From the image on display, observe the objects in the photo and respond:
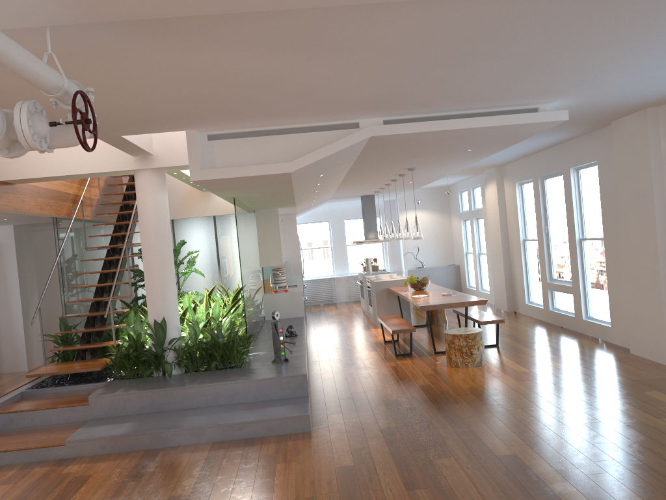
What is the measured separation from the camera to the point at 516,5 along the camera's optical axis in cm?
283

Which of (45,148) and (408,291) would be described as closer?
(45,148)

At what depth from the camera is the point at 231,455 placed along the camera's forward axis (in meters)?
4.62

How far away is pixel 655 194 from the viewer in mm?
6032

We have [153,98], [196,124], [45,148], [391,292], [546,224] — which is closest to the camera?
[45,148]

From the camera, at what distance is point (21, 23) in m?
2.32

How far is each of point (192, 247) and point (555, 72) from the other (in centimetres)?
763

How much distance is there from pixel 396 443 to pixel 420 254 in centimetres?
1033

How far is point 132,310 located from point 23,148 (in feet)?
16.5

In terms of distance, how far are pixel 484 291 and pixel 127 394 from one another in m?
8.85

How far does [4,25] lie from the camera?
7.63ft

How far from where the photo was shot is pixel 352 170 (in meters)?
7.63

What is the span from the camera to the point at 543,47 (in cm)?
356

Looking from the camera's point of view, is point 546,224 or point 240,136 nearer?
point 240,136

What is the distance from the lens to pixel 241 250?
283 inches

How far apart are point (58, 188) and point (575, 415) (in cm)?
658

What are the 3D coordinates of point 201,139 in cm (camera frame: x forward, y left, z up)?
(516, 118, 99)

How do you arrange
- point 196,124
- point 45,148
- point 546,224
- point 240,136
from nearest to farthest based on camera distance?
1. point 45,148
2. point 196,124
3. point 240,136
4. point 546,224

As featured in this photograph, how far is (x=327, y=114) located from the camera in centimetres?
489

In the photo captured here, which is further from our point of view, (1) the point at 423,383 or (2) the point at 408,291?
(2) the point at 408,291

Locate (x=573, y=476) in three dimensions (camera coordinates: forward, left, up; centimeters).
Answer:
(368, -154, -144)

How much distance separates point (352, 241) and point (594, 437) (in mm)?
8109

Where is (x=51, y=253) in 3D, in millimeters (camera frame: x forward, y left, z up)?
(10464, 5115, -65)
